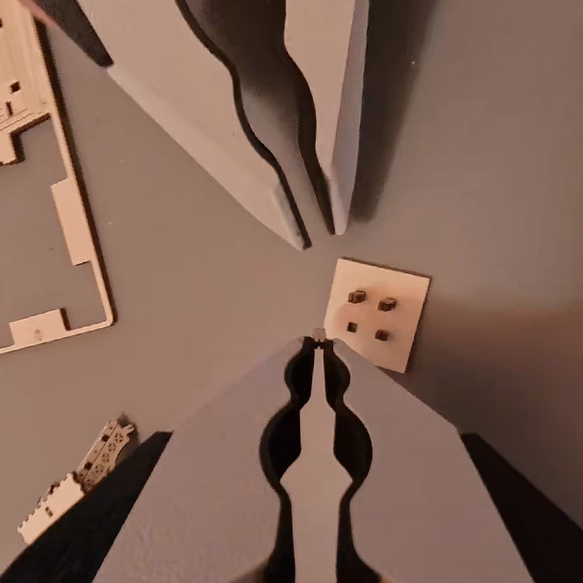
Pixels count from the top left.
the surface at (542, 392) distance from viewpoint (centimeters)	14.4
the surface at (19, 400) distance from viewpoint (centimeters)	23.9
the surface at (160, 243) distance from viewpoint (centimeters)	20.4
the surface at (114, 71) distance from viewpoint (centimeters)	12.2
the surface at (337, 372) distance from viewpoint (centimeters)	11.7
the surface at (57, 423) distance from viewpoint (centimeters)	23.0
